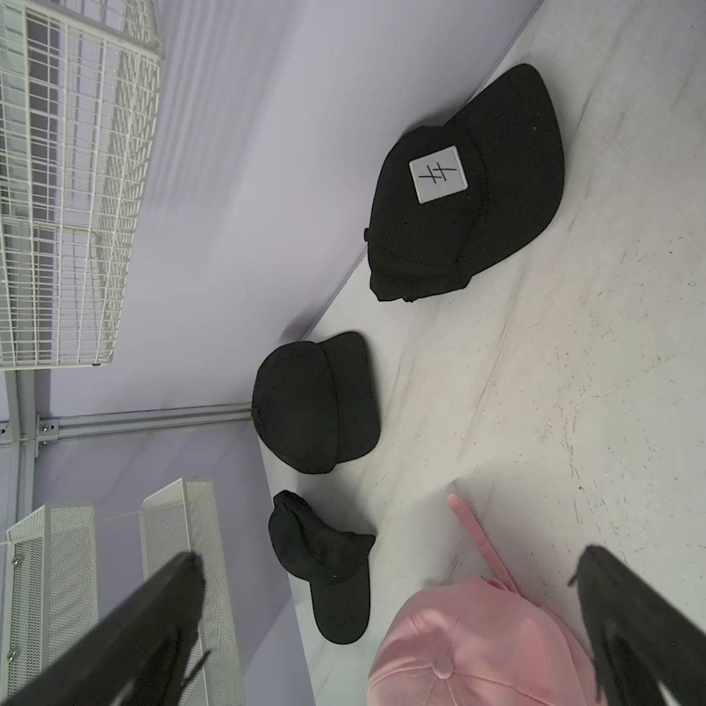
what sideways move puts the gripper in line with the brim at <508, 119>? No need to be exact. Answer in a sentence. To line the gripper up with the brim at <508, 119>, it needs to move 4 inches right.
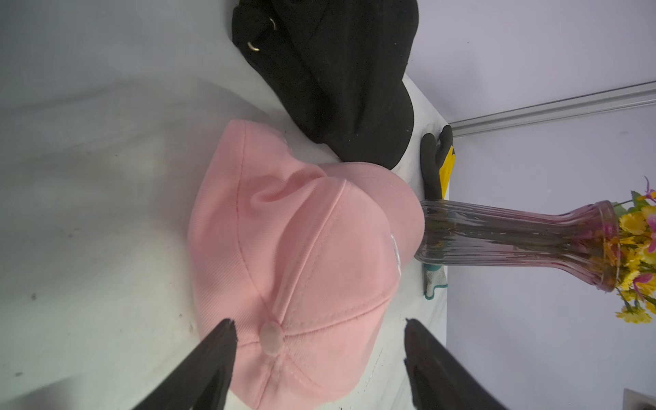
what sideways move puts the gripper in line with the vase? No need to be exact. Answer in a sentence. To line the gripper up with the vase, it needs to move 8 inches right.
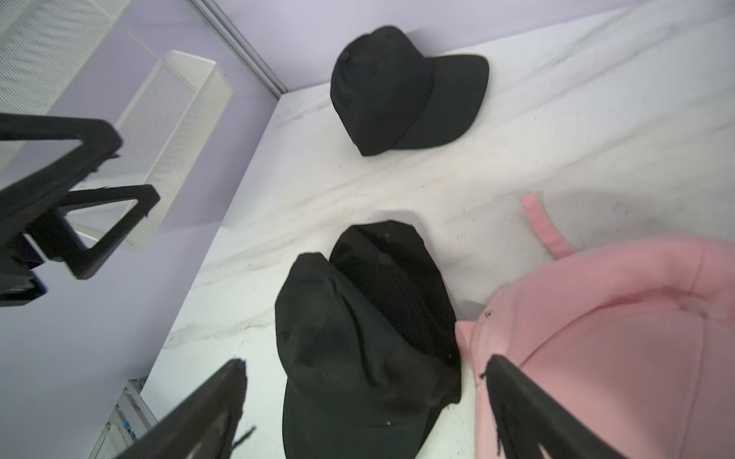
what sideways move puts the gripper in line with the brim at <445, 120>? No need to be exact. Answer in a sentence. To line the gripper up with the brim at <445, 120>, it needs to move 5 inches right.
